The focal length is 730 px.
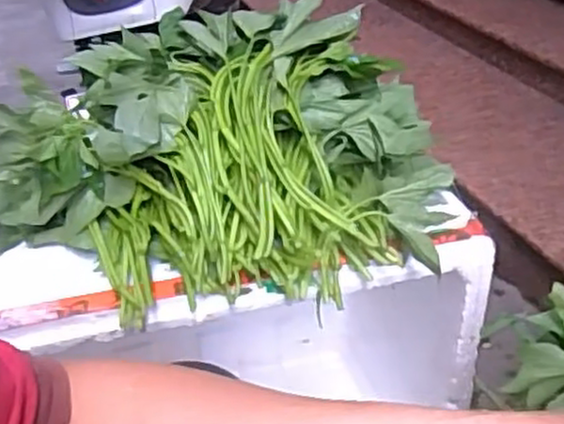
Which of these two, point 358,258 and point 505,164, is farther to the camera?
point 505,164

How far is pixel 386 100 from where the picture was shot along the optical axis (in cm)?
71.2

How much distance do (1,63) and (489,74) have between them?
135.5 centimetres

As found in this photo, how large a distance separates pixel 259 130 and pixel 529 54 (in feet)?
3.72

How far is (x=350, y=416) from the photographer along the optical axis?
339 millimetres

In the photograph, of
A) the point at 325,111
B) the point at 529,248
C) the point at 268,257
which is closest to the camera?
the point at 268,257

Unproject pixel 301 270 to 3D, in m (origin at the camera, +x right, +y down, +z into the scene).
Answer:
(0.016, 0.051, 0.650)

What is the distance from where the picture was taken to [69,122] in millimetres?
671

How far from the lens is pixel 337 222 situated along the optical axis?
655 millimetres

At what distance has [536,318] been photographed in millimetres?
641

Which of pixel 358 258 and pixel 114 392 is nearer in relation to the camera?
pixel 114 392

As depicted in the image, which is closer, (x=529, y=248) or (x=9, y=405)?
(x=9, y=405)

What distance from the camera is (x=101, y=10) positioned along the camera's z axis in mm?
1178

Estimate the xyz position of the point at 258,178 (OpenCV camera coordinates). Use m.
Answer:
(-0.022, -0.030, 0.645)

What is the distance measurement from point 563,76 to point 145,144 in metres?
1.15

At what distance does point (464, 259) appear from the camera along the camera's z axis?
70.5cm

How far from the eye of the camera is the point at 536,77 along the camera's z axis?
5.331ft

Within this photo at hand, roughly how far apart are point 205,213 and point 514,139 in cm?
97.8

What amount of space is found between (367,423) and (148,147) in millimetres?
372

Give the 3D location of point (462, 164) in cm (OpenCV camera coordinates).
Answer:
(33.1, -9.0, 137.5)

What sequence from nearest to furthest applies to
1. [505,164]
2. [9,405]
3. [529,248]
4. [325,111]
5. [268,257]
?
[9,405] → [268,257] → [325,111] → [529,248] → [505,164]

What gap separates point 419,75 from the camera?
1.69 meters

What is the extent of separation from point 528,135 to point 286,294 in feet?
3.18
